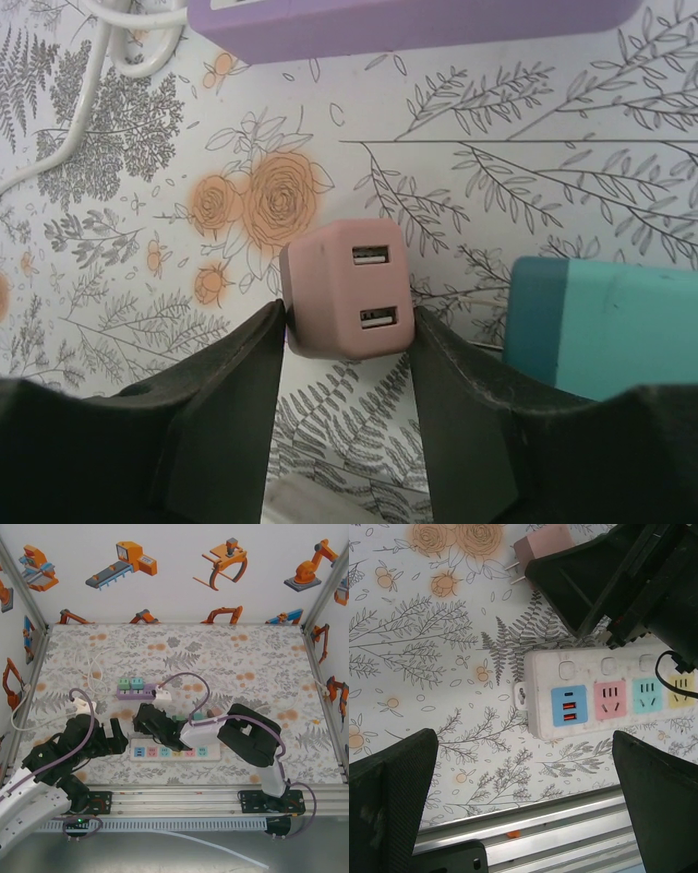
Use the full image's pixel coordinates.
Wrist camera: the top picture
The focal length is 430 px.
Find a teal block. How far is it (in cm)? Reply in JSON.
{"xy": [600, 328], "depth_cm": 10.0}
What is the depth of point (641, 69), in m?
0.120
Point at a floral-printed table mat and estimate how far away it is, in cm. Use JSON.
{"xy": [567, 184], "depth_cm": 12.9}
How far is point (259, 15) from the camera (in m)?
0.155
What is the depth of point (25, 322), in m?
0.301
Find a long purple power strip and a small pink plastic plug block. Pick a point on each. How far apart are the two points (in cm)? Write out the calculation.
Long purple power strip: pixel (405, 22), depth ~ 13.8 cm
Small pink plastic plug block: pixel (349, 290), depth ~ 11.9 cm
Difference across the image ~ 8.7 cm
Depth difference = 13.8 - 11.9 = 1.9 cm
Distance = sqrt(difference across the image**2 + depth difference**2) = sqrt(8.7**2 + 1.9**2) = 8.9 cm
